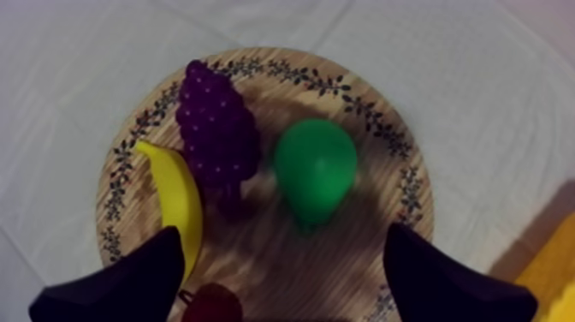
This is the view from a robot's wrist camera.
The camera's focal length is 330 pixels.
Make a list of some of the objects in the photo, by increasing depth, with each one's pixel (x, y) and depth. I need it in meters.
1. yellow object: [550, 277], 0.201 m
2. green toy pear: [315, 161], 0.223 m
3. purple toy grapes: [220, 135], 0.241 m
4. yellow object: [176, 187], 0.252 m
5. round wooden plate: [335, 272], 0.266 m

